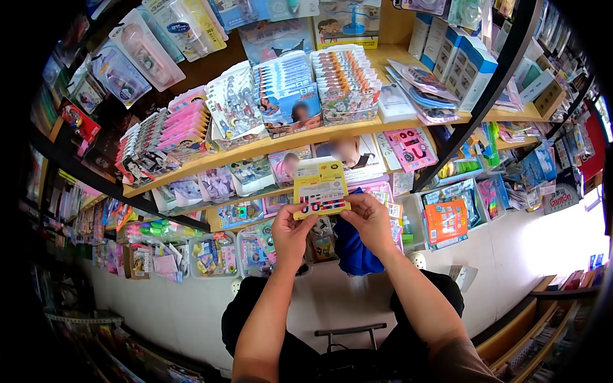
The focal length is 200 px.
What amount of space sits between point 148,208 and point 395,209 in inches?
33.20

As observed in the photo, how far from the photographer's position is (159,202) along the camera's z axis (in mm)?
495

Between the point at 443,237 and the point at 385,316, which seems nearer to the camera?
the point at 443,237

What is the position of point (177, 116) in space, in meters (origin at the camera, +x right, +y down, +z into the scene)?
(-0.248, -0.134, 0.261)

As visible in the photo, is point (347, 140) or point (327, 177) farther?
point (347, 140)

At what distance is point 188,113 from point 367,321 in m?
0.95

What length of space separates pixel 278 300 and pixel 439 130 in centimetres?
62.6

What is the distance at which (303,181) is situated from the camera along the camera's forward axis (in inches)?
16.07

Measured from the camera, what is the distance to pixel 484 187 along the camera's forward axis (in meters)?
0.68

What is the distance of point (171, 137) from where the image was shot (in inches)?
9.91

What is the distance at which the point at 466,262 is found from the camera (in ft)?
2.47

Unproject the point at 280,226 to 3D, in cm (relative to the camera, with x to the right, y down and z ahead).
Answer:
(-6.6, 6.0, 33.5)

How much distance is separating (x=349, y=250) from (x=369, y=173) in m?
0.21

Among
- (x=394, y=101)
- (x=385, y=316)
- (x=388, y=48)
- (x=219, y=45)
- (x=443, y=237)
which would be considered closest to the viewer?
(x=219, y=45)

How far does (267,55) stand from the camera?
320 mm

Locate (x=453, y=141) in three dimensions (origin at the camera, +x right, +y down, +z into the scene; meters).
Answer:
(0.359, -0.135, 0.422)

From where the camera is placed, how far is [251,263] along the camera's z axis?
73.6cm

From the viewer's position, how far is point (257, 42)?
286 millimetres

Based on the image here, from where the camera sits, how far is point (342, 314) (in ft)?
2.36

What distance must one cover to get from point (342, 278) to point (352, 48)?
0.79 meters

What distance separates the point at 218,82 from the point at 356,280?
2.711 feet

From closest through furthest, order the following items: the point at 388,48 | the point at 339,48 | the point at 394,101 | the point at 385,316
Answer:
the point at 339,48, the point at 394,101, the point at 388,48, the point at 385,316

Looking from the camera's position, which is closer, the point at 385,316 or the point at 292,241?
the point at 292,241
